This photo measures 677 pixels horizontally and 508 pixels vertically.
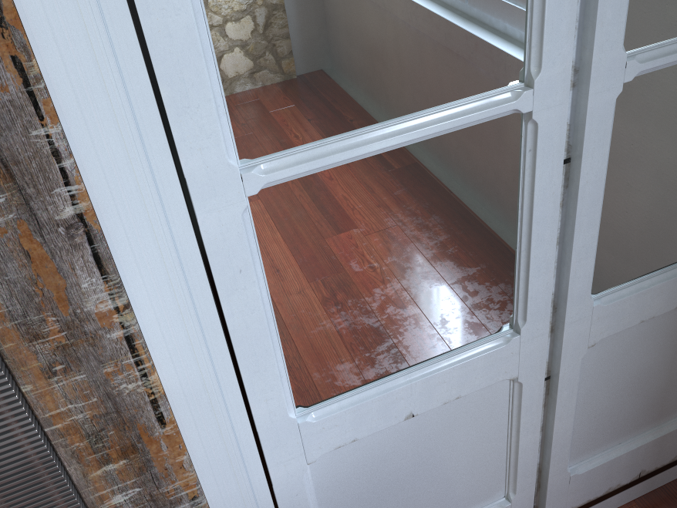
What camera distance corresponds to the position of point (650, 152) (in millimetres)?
1054

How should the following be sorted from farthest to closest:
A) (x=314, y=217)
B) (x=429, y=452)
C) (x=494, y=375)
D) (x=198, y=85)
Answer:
1. (x=429, y=452)
2. (x=494, y=375)
3. (x=314, y=217)
4. (x=198, y=85)

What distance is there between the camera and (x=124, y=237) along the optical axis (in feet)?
2.57

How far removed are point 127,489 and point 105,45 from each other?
64 cm

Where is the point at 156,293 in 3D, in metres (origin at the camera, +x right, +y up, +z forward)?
(-0.22, -0.05, 0.84)

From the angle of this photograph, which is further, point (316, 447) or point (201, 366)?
point (316, 447)

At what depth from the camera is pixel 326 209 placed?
2.90 ft

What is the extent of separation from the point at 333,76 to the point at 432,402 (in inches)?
24.3

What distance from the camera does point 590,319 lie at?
1210 millimetres

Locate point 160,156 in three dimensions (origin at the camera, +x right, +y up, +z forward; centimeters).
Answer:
(-19, 11, 74)

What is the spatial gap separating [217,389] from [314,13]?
0.53m

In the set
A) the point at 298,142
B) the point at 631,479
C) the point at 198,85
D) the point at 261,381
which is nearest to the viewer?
the point at 198,85

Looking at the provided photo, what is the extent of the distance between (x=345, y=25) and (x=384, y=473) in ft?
2.72

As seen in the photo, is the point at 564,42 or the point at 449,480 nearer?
the point at 564,42

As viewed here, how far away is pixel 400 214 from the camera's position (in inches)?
36.8

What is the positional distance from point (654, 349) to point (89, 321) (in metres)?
1.09

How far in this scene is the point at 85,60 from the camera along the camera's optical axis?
2.17ft

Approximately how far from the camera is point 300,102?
786mm

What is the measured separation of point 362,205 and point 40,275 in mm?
398

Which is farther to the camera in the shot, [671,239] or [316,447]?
[671,239]

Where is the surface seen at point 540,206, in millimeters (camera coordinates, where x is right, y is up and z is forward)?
(301, 70, 1009)

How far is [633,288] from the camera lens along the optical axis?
122 centimetres

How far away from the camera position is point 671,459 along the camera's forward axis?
5.38ft
